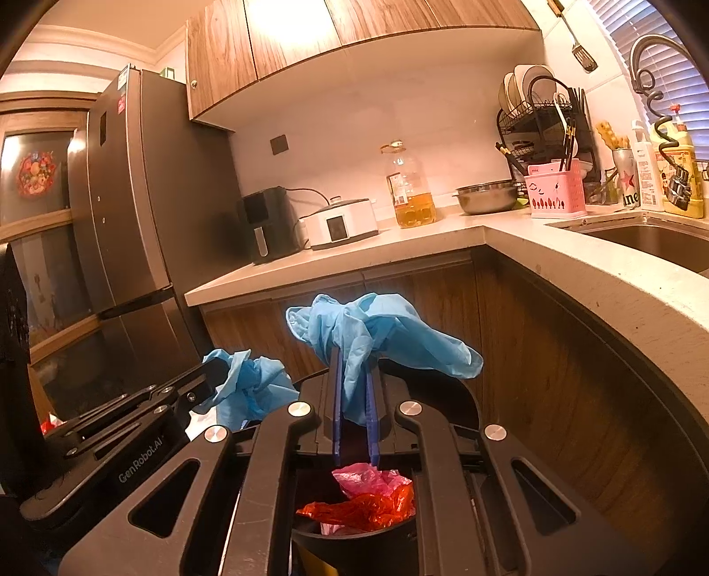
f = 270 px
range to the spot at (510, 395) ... 61.8 centimetres
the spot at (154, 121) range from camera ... 69.9 centimetres
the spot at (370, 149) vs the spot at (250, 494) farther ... the spot at (370, 149)
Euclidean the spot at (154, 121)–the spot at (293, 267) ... 84.9 centimetres
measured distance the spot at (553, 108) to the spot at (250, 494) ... 111.9 centimetres
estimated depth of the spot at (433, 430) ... 6.5 centimetres
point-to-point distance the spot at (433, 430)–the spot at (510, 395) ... 73.2 centimetres
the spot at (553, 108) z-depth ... 59.0 centimetres
